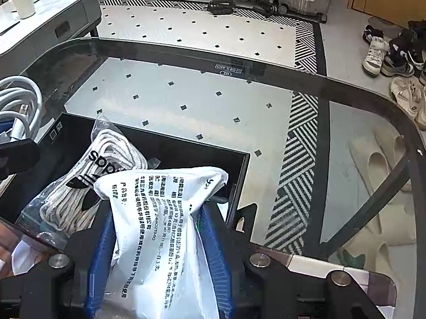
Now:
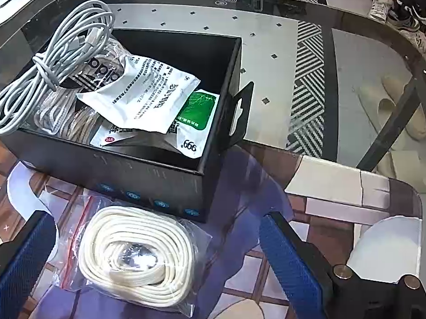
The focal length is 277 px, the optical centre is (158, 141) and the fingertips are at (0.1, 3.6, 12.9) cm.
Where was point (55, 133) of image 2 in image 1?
[61, 230]
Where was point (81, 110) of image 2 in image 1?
[87, 209]
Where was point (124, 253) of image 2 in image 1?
out of view
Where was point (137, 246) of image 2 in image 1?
out of view
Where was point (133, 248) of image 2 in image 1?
out of view
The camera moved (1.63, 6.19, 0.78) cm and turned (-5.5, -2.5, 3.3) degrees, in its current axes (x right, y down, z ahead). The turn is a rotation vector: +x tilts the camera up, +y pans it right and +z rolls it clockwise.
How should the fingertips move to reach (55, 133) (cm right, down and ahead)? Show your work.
Same point in image 1: (61, 230)
Lens distortion: too large to triangulate
Estimated depth ≈ 20.4 cm
Right of the camera ≈ -8.0 cm
Down from the camera ≈ -0.6 cm
Offset = (right, down, depth) - fingertips = (-8.0, -0.6, 20.4) - (0.1, 3.6, 12.9) = (-8.1, -4.2, 7.5) cm
Would closing now pinch that exact spot? no
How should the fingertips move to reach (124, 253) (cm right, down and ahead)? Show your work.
Same point in image 1: out of view, so can't triangulate
Estimated depth ≈ 17.1 cm
Right of the camera ≈ -2.3 cm
Down from the camera ≈ 7.4 cm
Offset = (right, down, depth) - fingertips = (-2.3, 7.4, 17.1) - (0.1, 3.6, 12.9) = (-2.4, 3.8, 4.2) cm
Would closing now pinch that exact spot? no
